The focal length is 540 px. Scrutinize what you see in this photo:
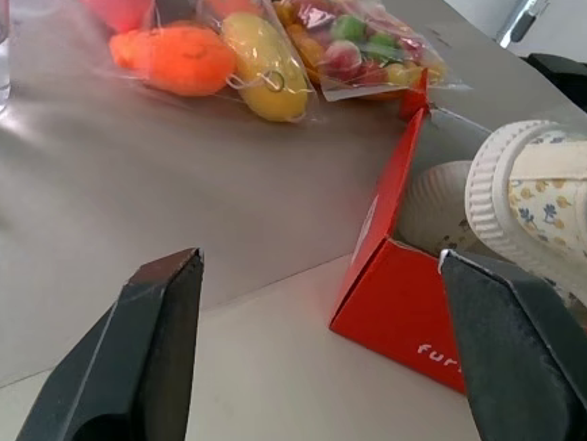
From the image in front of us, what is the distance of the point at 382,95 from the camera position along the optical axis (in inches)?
17.73

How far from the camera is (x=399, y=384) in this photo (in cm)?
27.9

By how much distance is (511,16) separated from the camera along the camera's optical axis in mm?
1009

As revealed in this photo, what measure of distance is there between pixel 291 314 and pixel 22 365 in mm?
133

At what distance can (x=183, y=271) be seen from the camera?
0.282 ft

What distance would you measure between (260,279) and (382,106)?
0.240 metres

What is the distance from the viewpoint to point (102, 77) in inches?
14.53

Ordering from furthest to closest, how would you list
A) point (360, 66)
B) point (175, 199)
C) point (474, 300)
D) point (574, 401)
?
point (360, 66) > point (175, 199) > point (474, 300) > point (574, 401)

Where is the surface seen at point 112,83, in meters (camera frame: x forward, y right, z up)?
(0.370, -0.124, 0.095)

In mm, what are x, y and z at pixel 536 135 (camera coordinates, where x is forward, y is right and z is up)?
(244, 109, 38)

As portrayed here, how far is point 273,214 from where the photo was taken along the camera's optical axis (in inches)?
13.29

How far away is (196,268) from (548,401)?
0.196 ft

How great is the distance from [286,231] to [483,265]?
242 mm

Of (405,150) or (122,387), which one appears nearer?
(122,387)

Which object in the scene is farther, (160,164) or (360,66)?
(360,66)

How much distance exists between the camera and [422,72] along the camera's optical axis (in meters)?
0.449

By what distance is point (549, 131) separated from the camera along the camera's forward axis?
24.7 cm

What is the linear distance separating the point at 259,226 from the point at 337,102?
17.2 centimetres

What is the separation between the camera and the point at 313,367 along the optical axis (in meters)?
0.270

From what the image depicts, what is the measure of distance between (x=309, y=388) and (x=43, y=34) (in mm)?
305

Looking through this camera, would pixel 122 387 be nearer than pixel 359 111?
Yes

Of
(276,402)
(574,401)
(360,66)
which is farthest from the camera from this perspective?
(360,66)

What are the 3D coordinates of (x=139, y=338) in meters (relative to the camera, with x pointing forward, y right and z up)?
(0.067, -0.020, -0.015)
